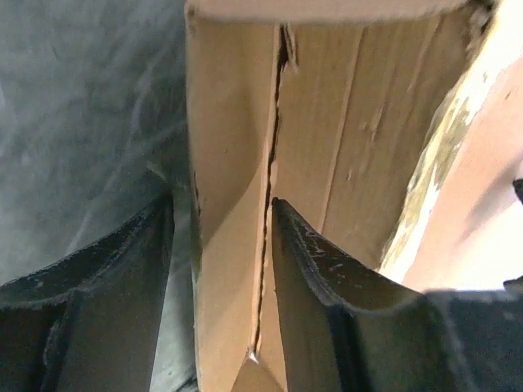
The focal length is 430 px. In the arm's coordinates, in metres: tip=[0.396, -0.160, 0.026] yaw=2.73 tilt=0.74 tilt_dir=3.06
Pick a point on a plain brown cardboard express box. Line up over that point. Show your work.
Plain brown cardboard express box: pixel (335, 36)
Where the gripper would land: (221, 205)
Offset right in the picture ≈ 0.024 m
Offset up in the picture ≈ 0.061 m
Picture right, in the arm's axes = (cos(yaw), sin(yaw)) = (cos(2.73), sin(2.73)) = (-0.916, 0.400)
Picture up, in the arm's axes = (-sin(yaw), cos(yaw)) = (-0.400, -0.916)
Move = offset right × picture right + offset up × picture up = 0.024 × (-0.916, 0.400) + 0.061 × (-0.400, -0.916) = (-0.046, -0.046) m
New position = tip + move = (0.396, -0.160) + (-0.046, -0.046) = (0.350, -0.206) m
Length of the move = √((-0.046)² + (-0.046)²) = 0.065 m
Lined up already (within 0.02 m)? 0.065 ≥ 0.02, so no
